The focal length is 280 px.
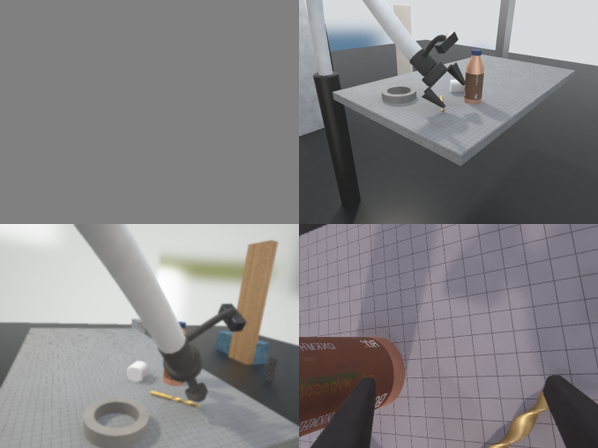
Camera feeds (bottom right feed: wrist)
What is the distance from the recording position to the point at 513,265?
182 mm

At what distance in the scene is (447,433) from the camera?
20.1 centimetres

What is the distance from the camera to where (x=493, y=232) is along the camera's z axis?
18.7 centimetres

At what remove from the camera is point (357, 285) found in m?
0.234

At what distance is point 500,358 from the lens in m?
0.186

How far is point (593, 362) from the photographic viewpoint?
167mm

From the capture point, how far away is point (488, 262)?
18.8 centimetres

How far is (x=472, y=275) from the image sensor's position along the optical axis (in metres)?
0.193
